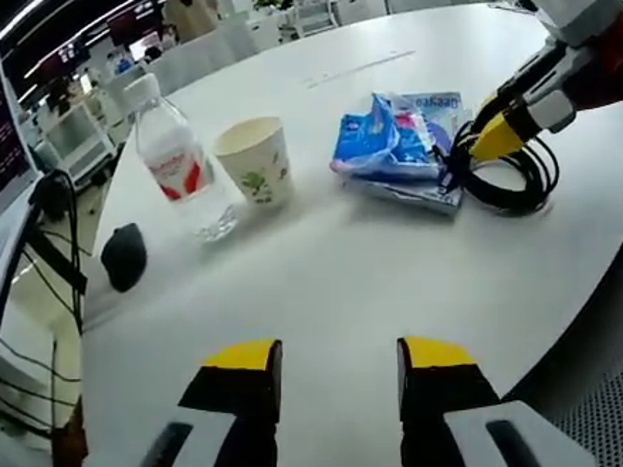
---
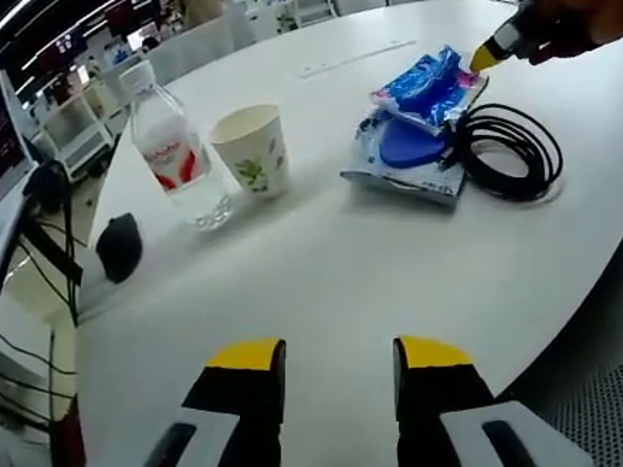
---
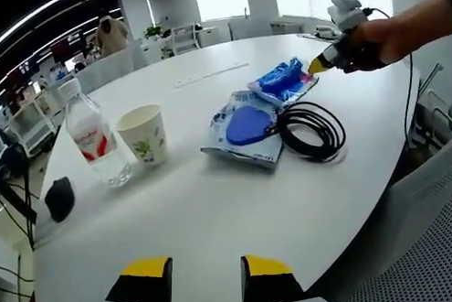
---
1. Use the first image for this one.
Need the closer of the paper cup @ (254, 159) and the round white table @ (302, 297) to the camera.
The round white table
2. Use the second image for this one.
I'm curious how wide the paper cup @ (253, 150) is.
6.1 cm
